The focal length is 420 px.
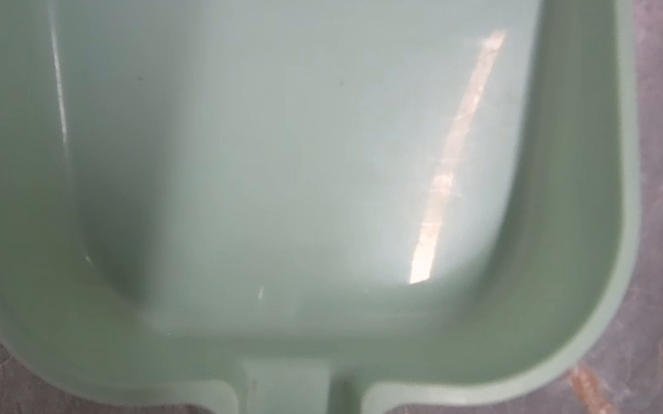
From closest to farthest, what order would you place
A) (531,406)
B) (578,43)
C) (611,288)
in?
(611,288) < (578,43) < (531,406)

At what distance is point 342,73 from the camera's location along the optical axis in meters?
0.109

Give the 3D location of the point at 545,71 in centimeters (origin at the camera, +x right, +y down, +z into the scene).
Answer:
(5.3, -3.1, 11.0)

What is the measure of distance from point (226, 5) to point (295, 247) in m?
0.062

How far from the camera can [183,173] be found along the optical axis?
0.109 metres

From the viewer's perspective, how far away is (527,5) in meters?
0.111

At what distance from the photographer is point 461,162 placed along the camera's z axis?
11.2 centimetres

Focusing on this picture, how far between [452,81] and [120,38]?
8.7 cm

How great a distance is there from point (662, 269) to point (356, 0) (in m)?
0.115

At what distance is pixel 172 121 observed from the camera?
0.108m

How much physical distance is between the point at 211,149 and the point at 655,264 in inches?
5.23

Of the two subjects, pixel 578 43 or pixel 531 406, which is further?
pixel 531 406

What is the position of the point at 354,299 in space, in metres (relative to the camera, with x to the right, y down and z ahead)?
(0.006, 0.024, 0.112)

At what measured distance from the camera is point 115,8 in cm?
10.6

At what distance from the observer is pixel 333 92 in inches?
4.30

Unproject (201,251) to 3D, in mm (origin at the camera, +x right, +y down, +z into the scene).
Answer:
(-36, 11, 110)

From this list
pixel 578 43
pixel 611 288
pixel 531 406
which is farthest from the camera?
pixel 531 406

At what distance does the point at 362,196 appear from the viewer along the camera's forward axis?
11.1 centimetres

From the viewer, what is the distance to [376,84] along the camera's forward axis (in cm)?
11.0

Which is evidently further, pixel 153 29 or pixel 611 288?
pixel 153 29

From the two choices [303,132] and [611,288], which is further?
[303,132]
